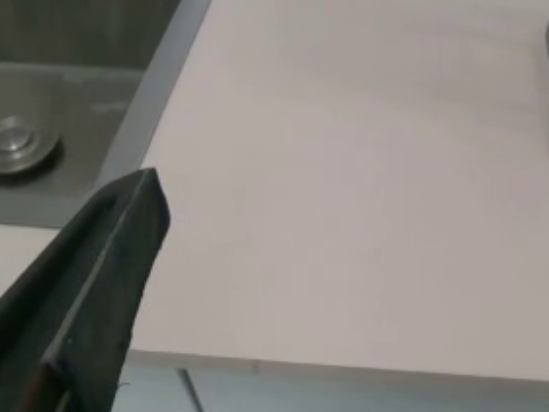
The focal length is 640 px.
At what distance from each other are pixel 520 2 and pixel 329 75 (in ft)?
0.557

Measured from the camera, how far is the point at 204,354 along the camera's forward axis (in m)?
0.323

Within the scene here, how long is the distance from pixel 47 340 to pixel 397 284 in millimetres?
263

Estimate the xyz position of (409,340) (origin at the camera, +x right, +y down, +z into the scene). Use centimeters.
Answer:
(6.8, 6.8, 31.3)

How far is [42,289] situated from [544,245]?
0.989 feet

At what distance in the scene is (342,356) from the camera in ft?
1.025

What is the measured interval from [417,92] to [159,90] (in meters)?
0.177

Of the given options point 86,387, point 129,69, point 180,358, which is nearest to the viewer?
point 86,387

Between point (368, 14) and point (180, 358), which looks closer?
point (180, 358)

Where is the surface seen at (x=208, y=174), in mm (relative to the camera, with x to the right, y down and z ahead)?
(-39, -19, 398)

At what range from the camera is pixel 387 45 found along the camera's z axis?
46.0cm

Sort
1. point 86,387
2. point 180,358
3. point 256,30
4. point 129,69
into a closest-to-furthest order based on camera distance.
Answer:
point 86,387 → point 180,358 → point 256,30 → point 129,69

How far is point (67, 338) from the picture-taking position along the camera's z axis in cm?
9.1

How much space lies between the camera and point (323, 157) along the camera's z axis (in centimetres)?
39.7

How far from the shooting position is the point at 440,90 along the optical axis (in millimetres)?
425

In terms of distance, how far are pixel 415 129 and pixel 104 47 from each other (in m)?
0.389

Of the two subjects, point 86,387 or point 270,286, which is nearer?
point 86,387

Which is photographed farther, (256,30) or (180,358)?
(256,30)

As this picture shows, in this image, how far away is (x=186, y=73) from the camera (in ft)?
1.517

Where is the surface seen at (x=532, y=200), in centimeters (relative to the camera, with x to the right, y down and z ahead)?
(15.1, -0.3, 35.8)

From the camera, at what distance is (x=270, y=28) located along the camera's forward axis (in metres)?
0.485

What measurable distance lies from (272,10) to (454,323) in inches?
11.54

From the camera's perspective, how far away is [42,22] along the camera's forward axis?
67.6 cm
